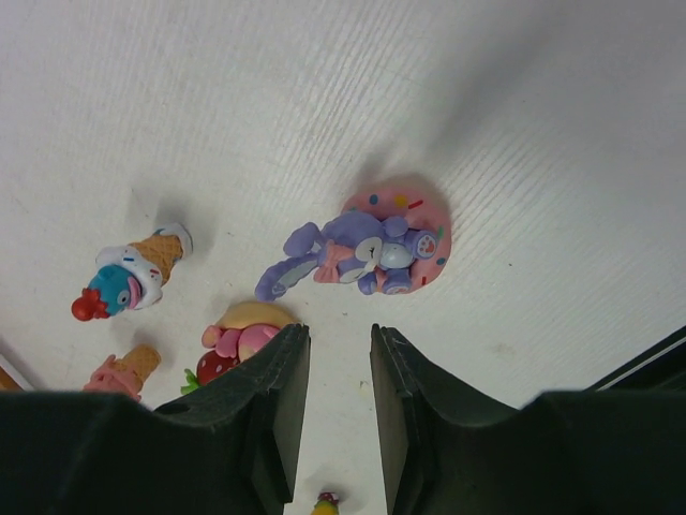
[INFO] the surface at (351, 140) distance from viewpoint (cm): 21.6
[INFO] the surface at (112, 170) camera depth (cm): 26.1
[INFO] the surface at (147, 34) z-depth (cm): 21.5
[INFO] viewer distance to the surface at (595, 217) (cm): 20.6
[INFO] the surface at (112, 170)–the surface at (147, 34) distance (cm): 8.8
